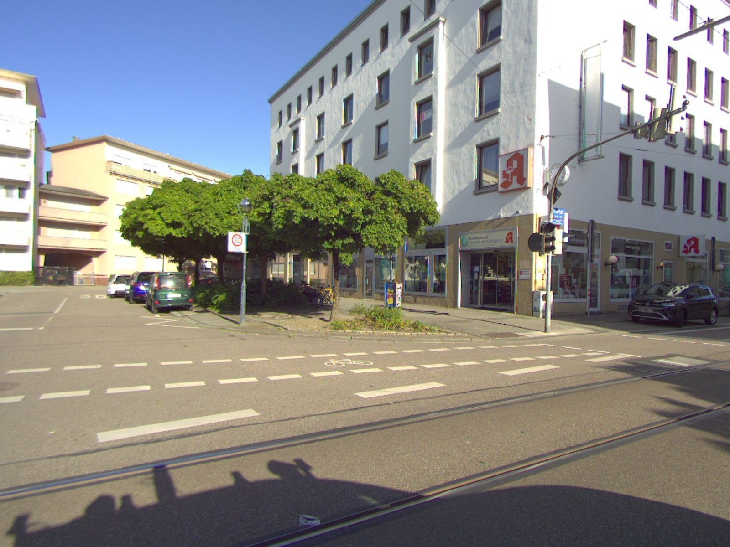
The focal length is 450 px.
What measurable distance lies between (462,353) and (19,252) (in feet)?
150

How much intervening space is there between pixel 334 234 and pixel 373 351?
6.09 metres

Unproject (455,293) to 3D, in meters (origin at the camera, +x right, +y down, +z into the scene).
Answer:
(4.31, 0.91, 21.50)

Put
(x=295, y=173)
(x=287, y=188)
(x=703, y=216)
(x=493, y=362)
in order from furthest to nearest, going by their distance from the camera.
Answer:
(x=703, y=216) > (x=295, y=173) > (x=287, y=188) > (x=493, y=362)

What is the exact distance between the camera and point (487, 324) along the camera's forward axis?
46.5 feet

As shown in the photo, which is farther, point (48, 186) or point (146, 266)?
point (146, 266)

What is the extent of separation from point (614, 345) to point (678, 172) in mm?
19050

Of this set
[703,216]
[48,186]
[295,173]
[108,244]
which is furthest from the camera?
[108,244]

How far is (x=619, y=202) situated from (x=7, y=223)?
157 feet

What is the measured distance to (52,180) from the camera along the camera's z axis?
52.9 m

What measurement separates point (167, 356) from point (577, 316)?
14.8 meters

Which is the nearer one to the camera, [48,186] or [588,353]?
[588,353]

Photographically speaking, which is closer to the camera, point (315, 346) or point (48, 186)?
point (315, 346)

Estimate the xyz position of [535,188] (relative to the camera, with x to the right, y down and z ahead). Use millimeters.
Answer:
(6819, -3294, 18086)

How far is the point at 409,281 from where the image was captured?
2510 cm

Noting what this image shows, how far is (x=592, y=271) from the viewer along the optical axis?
20.3 metres

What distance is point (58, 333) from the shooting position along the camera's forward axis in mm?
10804

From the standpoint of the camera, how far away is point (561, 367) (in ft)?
25.3

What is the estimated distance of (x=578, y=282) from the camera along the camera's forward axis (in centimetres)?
2074

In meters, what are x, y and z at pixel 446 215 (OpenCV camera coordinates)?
(3.99, -2.73, 22.04)

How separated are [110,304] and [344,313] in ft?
39.5

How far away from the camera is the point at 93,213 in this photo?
158ft

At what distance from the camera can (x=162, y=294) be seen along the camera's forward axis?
18.6 meters
